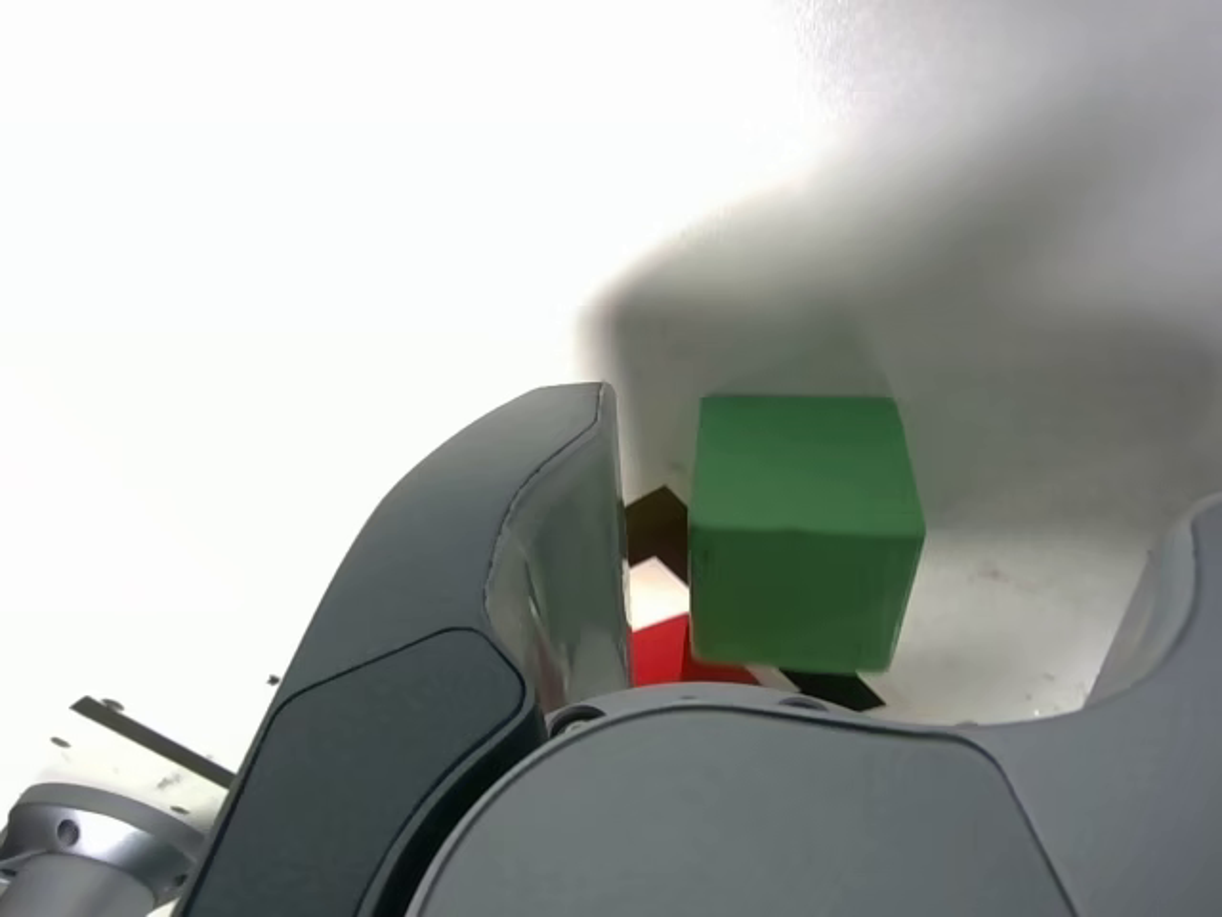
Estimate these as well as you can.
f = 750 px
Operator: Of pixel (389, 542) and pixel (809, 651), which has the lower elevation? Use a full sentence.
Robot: The one that's lower is pixel (809, 651).
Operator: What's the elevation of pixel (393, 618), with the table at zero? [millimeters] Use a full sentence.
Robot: Measured up from the table, pixel (393, 618) is at 88 mm.
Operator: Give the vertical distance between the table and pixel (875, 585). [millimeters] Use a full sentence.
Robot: Pixel (875, 585) is 41 mm above the table.
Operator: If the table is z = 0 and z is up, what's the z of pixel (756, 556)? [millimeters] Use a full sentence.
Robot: Measured up from the table, pixel (756, 556) is at 40 mm.
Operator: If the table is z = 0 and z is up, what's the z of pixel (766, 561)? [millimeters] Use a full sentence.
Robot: Pixel (766, 561) is 40 mm above the table.
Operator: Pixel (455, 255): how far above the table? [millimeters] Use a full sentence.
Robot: Measured up from the table, pixel (455, 255) is at 0 mm.
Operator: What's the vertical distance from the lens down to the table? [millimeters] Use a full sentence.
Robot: The camera is 132 mm above the table.
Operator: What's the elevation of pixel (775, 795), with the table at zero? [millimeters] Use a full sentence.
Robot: Relative to the table, the height of pixel (775, 795) is 105 mm.
